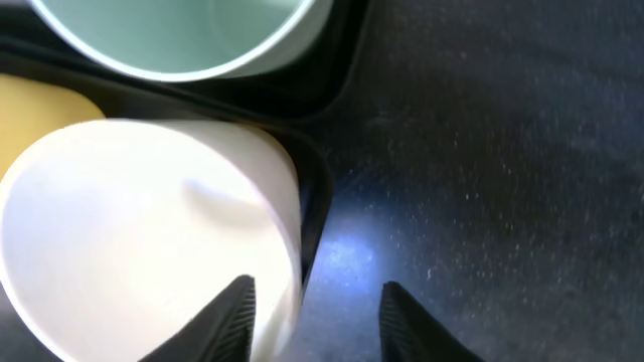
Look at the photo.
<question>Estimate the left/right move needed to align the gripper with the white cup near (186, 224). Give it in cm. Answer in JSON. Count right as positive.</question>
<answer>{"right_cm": -5.2}</answer>
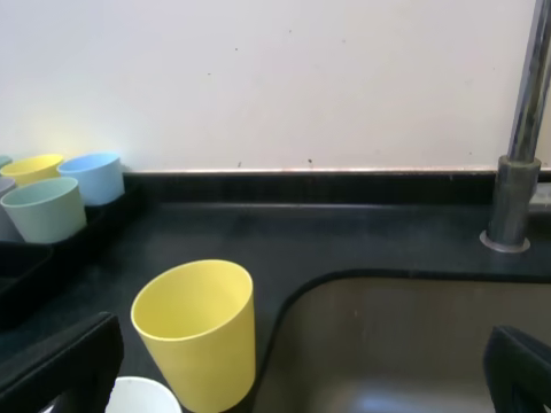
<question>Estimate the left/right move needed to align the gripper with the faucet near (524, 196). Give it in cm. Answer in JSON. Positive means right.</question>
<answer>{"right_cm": 20.2}</answer>
